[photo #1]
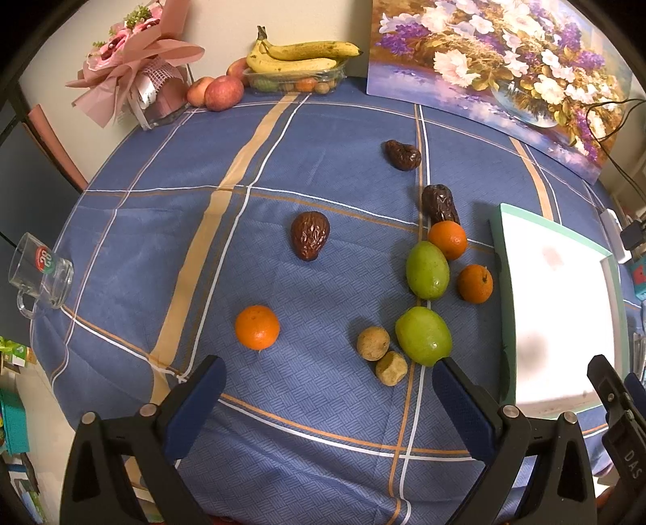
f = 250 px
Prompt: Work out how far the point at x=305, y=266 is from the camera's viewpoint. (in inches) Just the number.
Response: 9

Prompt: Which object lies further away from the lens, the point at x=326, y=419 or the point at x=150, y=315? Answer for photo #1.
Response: point at x=150, y=315

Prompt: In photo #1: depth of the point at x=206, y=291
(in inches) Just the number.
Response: 8

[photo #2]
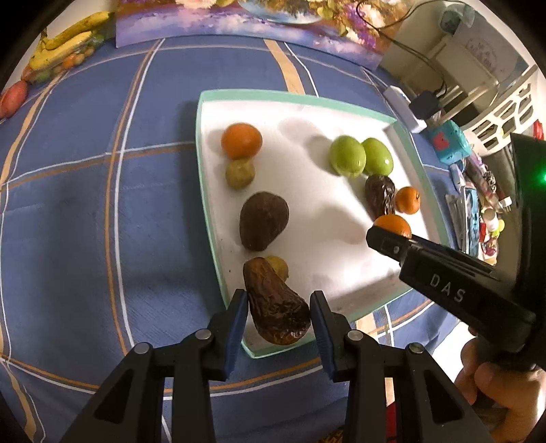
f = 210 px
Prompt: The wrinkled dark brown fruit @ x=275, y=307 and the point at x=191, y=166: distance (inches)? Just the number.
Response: 5

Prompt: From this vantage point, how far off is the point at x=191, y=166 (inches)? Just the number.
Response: 6

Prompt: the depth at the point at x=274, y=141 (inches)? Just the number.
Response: 8

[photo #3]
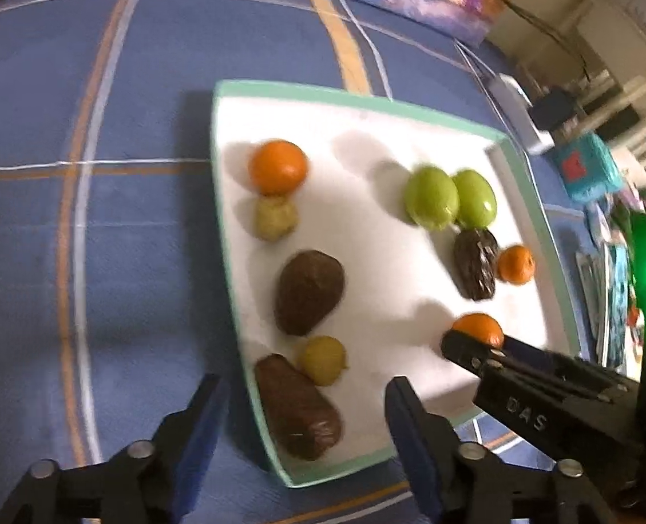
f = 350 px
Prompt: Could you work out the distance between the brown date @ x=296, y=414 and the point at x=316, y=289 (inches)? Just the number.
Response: 2

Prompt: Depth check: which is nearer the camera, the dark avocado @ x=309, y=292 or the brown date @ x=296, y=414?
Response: brown date

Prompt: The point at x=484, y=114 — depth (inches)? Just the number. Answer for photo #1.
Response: 12

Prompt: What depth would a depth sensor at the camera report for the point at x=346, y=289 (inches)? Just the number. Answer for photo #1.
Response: 8

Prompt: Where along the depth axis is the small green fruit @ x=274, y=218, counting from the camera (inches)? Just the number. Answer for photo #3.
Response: 7

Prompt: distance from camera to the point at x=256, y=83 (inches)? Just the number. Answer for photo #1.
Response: 13

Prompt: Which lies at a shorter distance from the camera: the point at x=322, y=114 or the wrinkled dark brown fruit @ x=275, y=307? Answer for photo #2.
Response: wrinkled dark brown fruit @ x=275, y=307

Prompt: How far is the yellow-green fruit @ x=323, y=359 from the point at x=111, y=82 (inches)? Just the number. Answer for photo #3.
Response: 9

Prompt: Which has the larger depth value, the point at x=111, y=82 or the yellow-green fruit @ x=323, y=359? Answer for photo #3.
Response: point at x=111, y=82

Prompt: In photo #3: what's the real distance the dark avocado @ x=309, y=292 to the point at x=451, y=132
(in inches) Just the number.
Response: 9

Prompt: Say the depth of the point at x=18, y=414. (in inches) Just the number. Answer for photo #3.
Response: 4

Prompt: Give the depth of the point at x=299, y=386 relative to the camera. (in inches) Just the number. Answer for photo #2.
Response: 5

